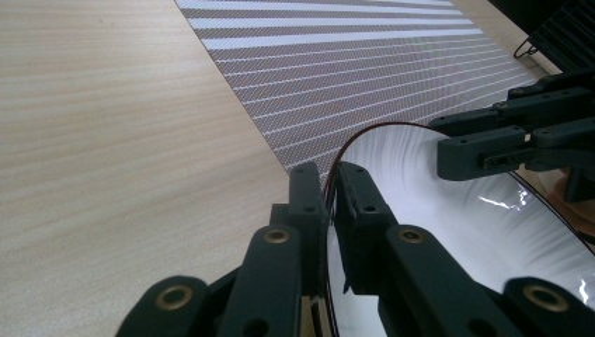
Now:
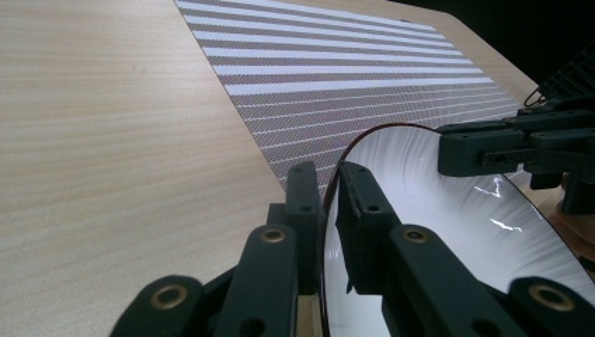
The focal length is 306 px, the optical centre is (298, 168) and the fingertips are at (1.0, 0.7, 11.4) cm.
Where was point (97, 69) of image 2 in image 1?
[60, 23]
